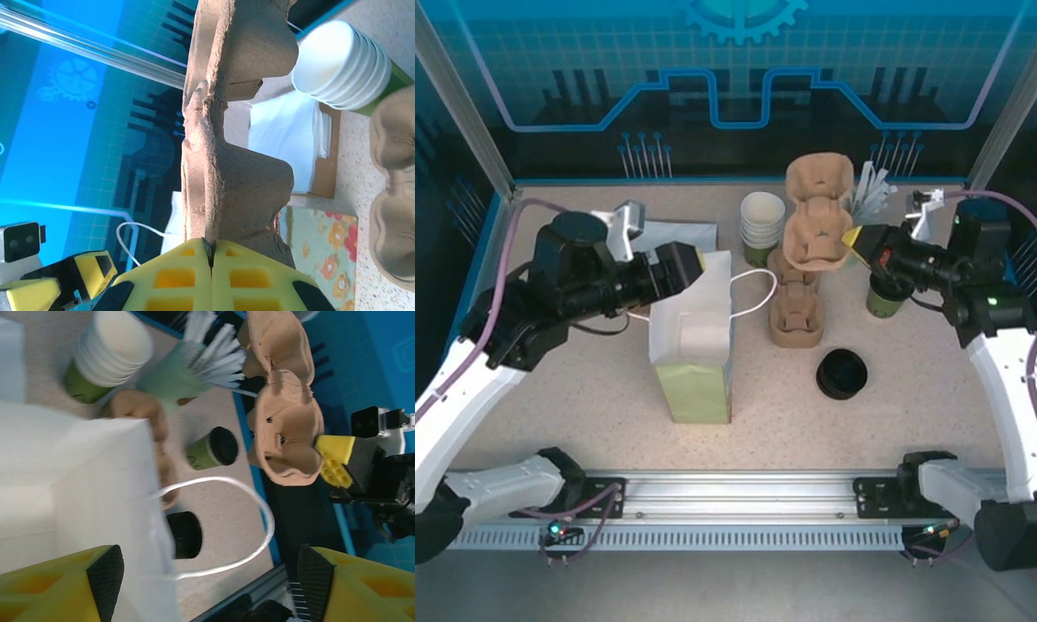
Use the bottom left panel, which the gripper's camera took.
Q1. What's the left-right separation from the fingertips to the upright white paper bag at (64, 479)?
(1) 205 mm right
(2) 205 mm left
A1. (2) 205 mm left

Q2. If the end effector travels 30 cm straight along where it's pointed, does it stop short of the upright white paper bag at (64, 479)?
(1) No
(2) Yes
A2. (1) No

